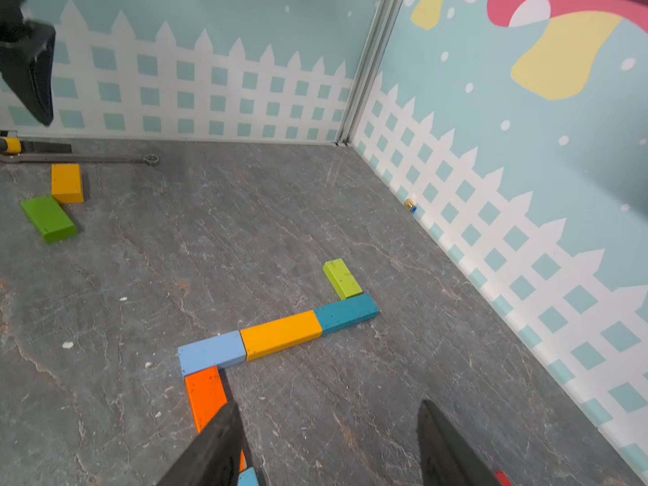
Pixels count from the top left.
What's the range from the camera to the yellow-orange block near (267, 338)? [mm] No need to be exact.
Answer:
329
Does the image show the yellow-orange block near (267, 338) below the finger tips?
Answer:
no
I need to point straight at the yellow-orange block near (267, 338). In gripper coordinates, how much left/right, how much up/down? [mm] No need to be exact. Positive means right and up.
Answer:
[-71, -135]
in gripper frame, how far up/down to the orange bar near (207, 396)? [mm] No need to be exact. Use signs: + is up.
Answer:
-143
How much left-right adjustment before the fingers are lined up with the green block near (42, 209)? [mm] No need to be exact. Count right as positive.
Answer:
-337
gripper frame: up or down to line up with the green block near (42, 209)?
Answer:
down
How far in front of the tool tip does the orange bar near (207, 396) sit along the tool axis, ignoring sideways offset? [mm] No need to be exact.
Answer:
130
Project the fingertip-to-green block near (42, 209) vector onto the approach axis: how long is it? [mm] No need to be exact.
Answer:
269
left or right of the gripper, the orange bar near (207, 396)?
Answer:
left
